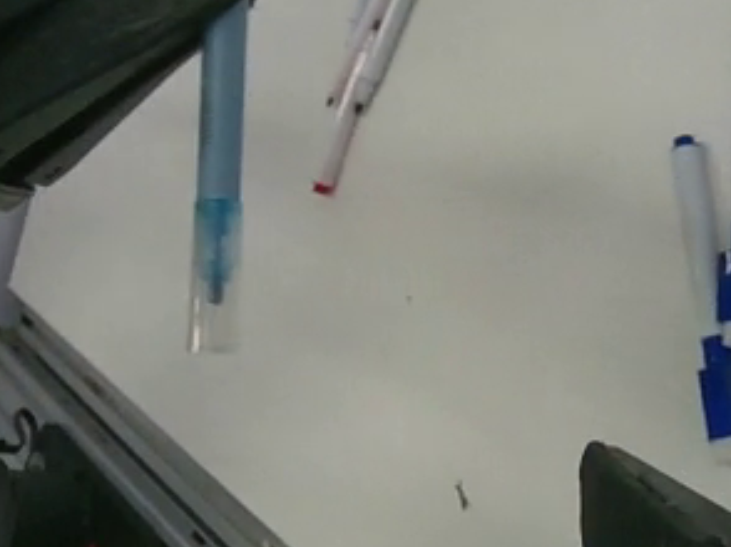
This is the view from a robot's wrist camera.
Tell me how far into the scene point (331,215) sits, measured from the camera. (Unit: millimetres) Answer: Maybe 493 millimetres.
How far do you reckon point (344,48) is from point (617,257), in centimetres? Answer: About 21.9 centimetres apart.
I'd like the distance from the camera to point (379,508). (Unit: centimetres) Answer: The camera is 42.3 centimetres from point (379,508).
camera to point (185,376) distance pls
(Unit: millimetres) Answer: 576 millimetres or so.
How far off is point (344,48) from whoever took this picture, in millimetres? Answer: Estimated at 514 millimetres.
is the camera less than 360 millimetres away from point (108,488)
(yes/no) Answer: no
